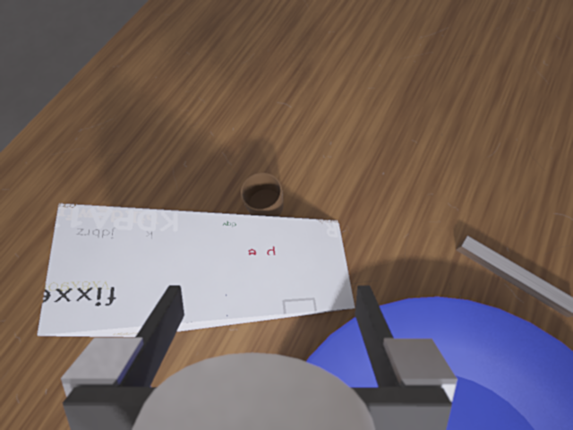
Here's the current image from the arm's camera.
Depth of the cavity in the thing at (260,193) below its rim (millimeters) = 28
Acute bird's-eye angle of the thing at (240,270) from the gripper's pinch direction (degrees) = 7
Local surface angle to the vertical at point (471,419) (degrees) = 90
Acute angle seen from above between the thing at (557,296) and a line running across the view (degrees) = 37
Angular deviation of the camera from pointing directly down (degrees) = 22
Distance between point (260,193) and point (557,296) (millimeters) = 250
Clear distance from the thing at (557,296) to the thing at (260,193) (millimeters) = 151
